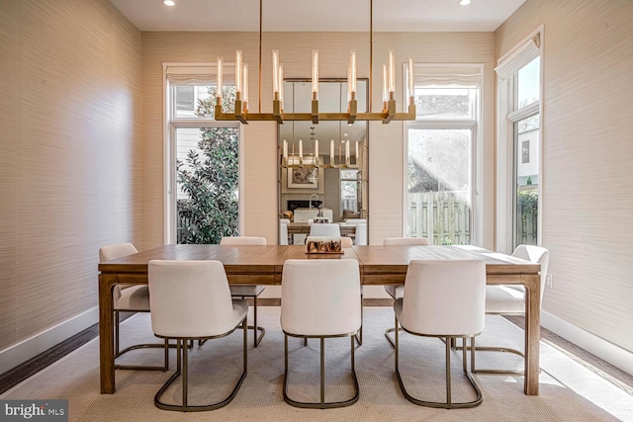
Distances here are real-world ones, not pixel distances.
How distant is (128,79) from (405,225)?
137 inches

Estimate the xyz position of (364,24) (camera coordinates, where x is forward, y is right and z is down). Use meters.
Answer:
(4.18, 0.53, -2.07)

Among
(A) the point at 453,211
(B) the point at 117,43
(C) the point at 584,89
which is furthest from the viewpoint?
(A) the point at 453,211

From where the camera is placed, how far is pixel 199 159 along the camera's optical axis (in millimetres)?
4602

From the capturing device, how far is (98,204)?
3.54m

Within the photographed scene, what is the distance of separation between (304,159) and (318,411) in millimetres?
2855

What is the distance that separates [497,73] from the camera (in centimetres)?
426

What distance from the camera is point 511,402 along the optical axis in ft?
6.80

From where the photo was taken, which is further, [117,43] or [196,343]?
[117,43]

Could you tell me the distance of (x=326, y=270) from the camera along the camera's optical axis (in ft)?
6.24

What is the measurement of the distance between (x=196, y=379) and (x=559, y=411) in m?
2.06

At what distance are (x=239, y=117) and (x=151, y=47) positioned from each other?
258 cm

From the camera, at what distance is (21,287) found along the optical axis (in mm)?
2682

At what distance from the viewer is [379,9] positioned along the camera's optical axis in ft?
12.7

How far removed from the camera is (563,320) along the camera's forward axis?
3.13m

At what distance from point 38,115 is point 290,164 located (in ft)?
7.74

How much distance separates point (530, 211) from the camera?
3818 mm

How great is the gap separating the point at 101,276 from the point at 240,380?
102 cm

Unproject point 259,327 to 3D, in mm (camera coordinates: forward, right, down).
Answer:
(3225, -485, 995)

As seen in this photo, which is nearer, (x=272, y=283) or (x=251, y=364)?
(x=272, y=283)

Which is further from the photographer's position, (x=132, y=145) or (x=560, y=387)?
(x=132, y=145)

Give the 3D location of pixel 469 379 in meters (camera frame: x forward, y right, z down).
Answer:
(2.31, 0.93, 1.03)

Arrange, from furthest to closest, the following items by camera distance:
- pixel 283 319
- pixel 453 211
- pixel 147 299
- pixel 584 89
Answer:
pixel 453 211 > pixel 584 89 > pixel 147 299 > pixel 283 319
